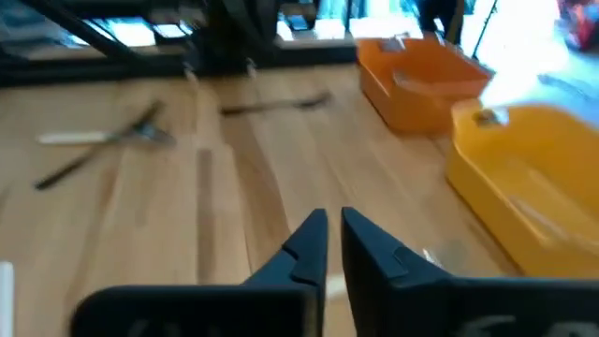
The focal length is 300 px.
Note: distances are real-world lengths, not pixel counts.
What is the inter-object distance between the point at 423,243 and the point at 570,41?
169.52 inches

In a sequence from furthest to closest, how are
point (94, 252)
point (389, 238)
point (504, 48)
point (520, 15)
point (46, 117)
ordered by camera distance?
1. point (520, 15)
2. point (504, 48)
3. point (46, 117)
4. point (94, 252)
5. point (389, 238)

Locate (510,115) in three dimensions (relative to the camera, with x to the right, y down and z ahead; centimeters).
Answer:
(23.4, -6.0, 34.3)

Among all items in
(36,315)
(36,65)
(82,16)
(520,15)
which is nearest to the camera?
(36,315)

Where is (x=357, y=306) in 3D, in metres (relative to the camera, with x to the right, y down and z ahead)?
(0.014, 0.037, 0.081)

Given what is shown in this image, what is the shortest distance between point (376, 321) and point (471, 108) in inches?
13.26

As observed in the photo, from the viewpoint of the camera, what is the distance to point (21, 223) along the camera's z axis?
28.7 cm

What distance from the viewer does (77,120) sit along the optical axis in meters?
0.423

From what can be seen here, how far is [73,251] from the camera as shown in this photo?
0.879ft

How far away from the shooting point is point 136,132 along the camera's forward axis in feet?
1.322

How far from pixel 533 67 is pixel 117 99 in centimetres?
338.3

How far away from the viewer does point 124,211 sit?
30.6cm

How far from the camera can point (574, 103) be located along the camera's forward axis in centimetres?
225.2

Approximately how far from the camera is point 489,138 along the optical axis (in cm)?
35.3

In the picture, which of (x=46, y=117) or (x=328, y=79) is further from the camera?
(x=328, y=79)

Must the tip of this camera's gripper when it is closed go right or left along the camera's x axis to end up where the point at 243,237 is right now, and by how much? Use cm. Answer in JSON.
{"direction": "left", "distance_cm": 6.9}

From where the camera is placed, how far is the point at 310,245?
0.074m

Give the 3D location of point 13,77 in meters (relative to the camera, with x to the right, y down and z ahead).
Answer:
(-0.463, -0.144, 0.476)

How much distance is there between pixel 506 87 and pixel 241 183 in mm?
2725

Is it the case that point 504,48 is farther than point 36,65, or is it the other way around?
point 504,48

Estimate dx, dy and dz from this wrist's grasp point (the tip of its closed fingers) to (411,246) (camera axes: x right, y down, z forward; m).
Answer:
(0.091, 0.057, 0.182)

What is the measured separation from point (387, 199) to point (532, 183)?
0.585ft

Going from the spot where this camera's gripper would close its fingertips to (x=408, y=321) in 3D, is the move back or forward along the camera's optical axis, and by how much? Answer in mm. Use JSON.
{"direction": "back", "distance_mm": 59}

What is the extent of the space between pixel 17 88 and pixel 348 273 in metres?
0.633

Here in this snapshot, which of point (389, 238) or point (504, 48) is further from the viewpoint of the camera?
point (504, 48)

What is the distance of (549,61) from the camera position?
287.7 centimetres

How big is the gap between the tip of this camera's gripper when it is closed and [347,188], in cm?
24.2
